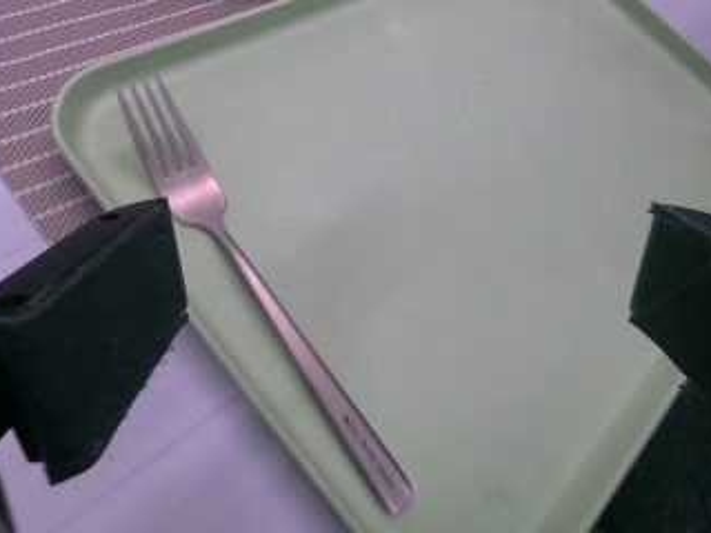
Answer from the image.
Seen from the camera, the spot at pixel (496,109) lies at a depth of 27 centimeters.
Seen from the camera, the spot at pixel (145,240) lies at a depth of 8 centimeters.
Seen from the camera, the spot at pixel (621,72) lies at a depth of 31 centimeters.
Seen from the camera, the spot at pixel (267,45) lies at a depth of 25 centimeters.
